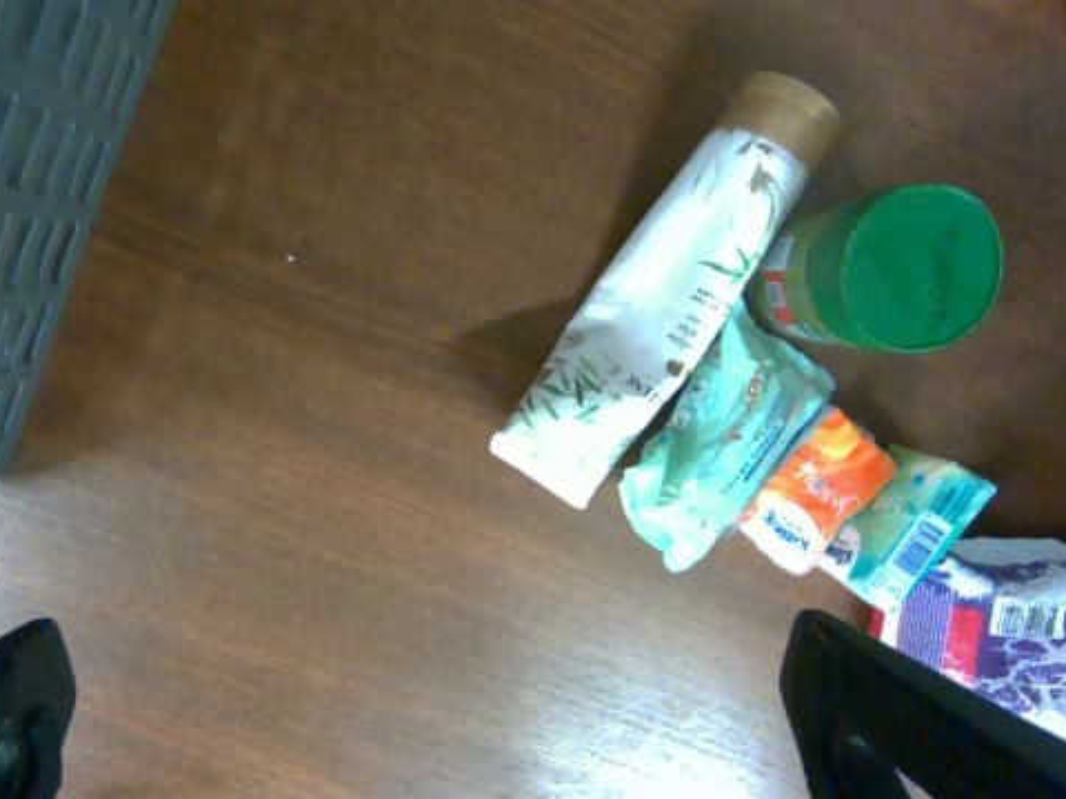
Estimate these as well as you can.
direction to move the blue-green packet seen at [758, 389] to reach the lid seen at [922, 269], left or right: right
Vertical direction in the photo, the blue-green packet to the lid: up.
